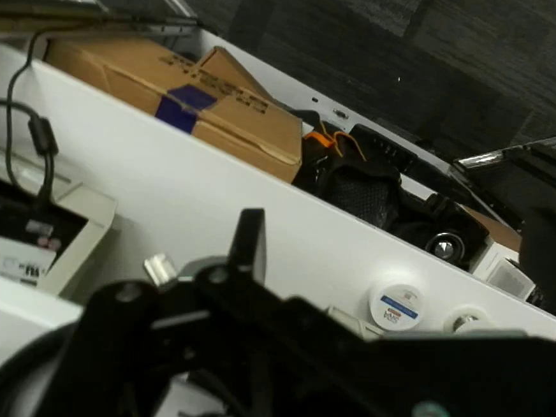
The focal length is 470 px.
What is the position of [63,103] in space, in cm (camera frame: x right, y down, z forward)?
(-25.0, -12.3, 57.3)

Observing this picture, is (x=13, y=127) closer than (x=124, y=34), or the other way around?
(x=13, y=127)

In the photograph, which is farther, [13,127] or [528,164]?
[528,164]

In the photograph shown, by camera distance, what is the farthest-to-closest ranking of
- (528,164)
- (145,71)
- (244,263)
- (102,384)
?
1. (528,164)
2. (145,71)
3. (244,263)
4. (102,384)

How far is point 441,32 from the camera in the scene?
5.714 feet

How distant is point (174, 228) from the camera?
1.994ft

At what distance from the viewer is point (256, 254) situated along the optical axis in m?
0.13

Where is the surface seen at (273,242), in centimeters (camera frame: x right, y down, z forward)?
(-0.5, 4.3, 59.0)

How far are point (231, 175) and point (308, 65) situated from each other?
1375 mm

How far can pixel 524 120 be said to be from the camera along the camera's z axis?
71.97 inches

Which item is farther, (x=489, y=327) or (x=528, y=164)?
(x=528, y=164)

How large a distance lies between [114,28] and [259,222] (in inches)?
32.44

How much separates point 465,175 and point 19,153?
1305 millimetres

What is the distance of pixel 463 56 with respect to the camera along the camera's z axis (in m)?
1.76

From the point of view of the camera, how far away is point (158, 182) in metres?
0.59

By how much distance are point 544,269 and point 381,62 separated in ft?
5.87

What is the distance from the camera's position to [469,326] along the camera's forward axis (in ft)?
1.87

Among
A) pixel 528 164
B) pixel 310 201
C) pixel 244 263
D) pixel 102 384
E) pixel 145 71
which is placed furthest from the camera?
pixel 528 164

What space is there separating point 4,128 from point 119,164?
0.440ft

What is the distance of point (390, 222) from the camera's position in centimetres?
81.1

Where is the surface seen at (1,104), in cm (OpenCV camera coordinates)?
(-30.6, -11.6, 55.2)

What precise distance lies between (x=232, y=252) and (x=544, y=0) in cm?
202.4

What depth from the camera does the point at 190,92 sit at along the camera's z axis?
791mm
